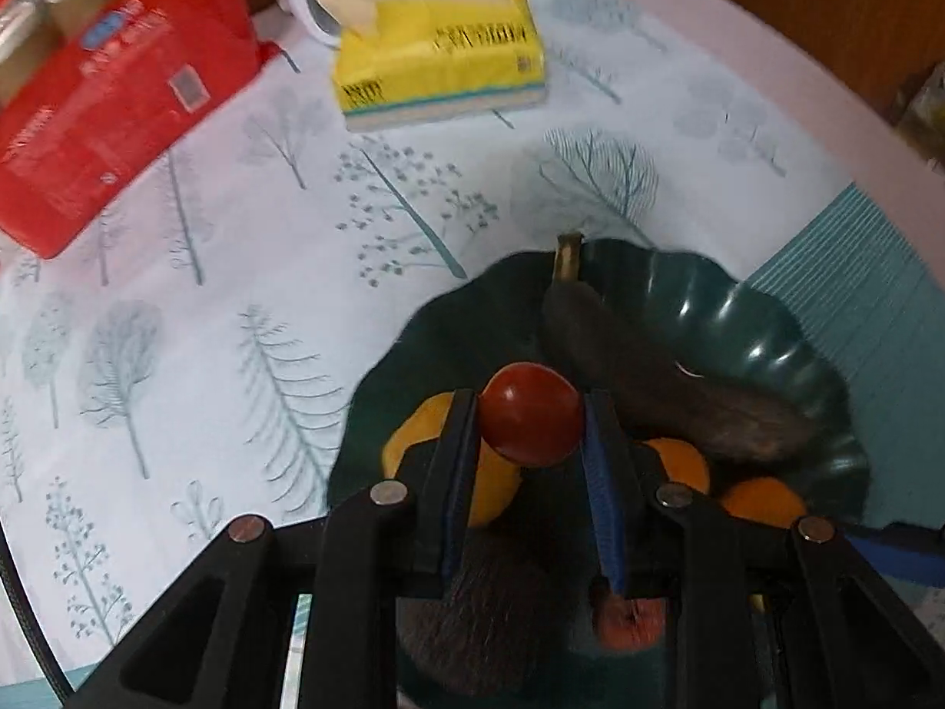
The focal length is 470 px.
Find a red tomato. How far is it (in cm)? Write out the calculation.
Pixel: (532, 415)
Endpoints: (489, 381), (574, 449)
Size in the image = √((574 − 489)² + (449 − 381)²) = 109 px
Physical size ≈ 2.8 cm
Distance from the camera = focal length × physical size / size in the image = 470 × 2.8 / 109 = 12.1 cm
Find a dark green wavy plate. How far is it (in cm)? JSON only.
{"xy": [737, 318], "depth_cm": 20.9}
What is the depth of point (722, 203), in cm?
26.7
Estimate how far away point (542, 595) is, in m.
0.14
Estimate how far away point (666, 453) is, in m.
0.16
